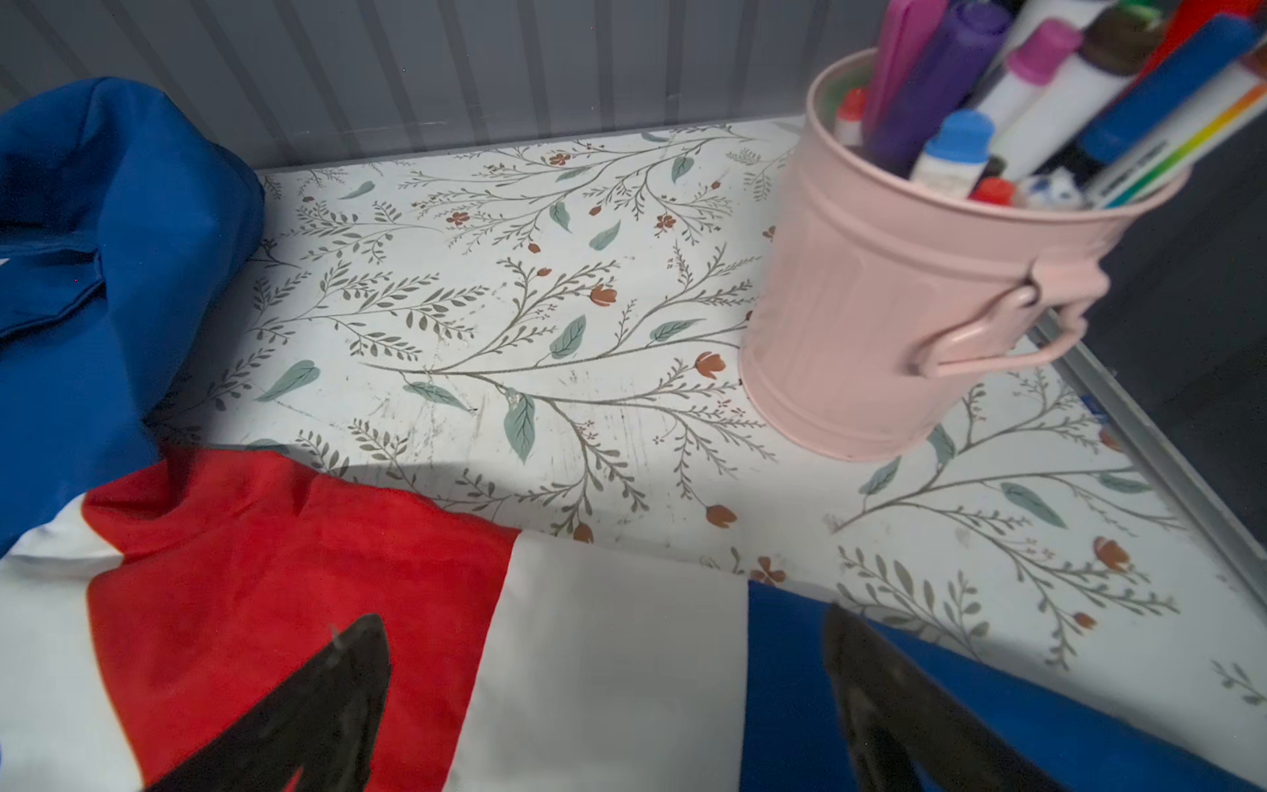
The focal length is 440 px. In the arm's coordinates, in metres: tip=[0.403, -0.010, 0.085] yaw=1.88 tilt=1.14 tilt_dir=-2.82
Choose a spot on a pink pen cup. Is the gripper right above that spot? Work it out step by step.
Pink pen cup: at (892, 309)
Going straight down, the gripper lands at: (627, 687)
Gap right in the picture ≈ 0.086 m
Gap up in the picture ≈ 0.086 m
Picture right, in the arm's axes = (cos(yaw), sin(yaw)) = (cos(1.88), sin(1.88)) = (-0.304, 0.953)
Picture up, in the arm's axes = (-sin(yaw), cos(yaw)) = (-0.953, -0.304)
Move = gap right * picture right + gap up * picture up = 0.086 * (-0.304, 0.953) + 0.086 * (-0.953, -0.304) = (-0.108, 0.056) m
Goal = tip + move = (0.403, -0.010) + (-0.108, 0.056) = (0.295, 0.046) m
Length of the move = sqrt((-0.108)^2 + 0.056^2) = 0.122 m
Lined up (within 0.02 m)? 0.122 >= 0.02, so no
